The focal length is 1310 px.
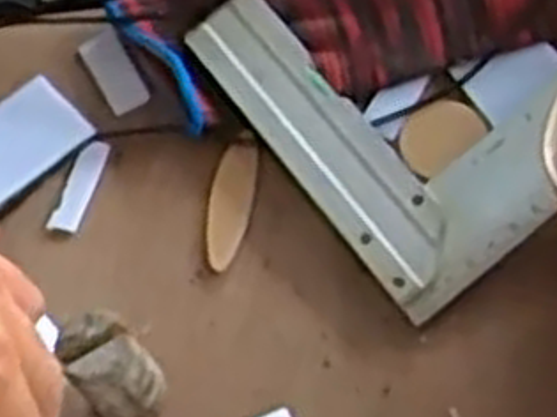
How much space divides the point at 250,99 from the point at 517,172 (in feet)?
0.350

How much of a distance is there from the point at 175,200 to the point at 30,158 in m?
0.062

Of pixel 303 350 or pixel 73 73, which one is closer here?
pixel 303 350

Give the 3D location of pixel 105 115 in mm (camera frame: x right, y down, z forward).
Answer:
(-69, -37, 532)

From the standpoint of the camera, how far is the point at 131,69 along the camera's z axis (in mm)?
536

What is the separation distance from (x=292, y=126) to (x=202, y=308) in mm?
75

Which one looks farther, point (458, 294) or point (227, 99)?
point (227, 99)

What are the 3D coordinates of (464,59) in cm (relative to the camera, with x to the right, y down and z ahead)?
(7.3, -5.9, 50.9)

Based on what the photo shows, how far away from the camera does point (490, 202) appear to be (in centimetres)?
47.2

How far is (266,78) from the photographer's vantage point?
50.5cm

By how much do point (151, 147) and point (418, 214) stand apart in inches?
4.48

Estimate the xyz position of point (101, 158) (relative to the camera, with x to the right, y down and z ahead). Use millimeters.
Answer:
(-69, -20, 519)

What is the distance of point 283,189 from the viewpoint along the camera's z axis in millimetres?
492

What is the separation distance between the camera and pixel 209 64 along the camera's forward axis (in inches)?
20.36

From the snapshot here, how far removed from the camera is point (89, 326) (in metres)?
0.434

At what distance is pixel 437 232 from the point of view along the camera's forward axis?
47.2 centimetres

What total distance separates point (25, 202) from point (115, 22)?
8.2 centimetres

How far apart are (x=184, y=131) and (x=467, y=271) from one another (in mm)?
127

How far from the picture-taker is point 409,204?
0.474m

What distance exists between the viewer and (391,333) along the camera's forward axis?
0.466m
